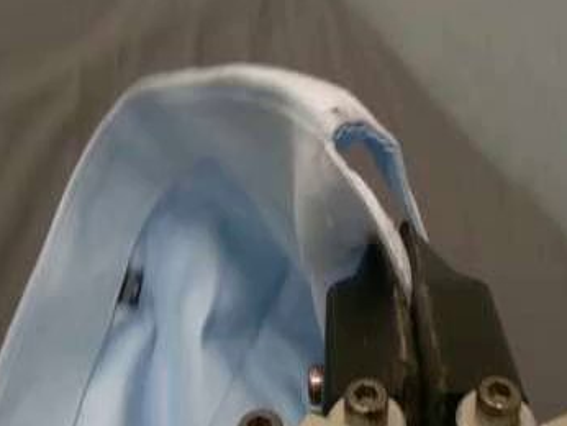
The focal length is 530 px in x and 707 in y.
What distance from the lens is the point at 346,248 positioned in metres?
0.129

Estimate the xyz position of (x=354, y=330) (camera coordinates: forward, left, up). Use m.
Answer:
(0.108, -0.015, -0.018)

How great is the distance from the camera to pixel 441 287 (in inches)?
4.47

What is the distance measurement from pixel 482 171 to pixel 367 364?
41.9 centimetres

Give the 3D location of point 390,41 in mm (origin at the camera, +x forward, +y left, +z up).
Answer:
(567, -115, 135)

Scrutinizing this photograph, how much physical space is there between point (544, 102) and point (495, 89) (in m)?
0.048

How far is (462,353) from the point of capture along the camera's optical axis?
9.8 cm

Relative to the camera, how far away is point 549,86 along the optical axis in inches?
17.24

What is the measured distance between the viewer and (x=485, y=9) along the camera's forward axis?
1.537 ft

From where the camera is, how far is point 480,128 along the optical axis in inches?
19.82

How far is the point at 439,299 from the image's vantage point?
11.1cm

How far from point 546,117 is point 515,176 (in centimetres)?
5.4

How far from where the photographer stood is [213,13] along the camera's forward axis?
1.650ft

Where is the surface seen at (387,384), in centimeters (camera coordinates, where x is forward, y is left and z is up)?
(9.4, -1.9, -2.3)

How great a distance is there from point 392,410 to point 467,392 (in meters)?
0.014

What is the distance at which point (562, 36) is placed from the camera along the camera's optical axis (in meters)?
0.419
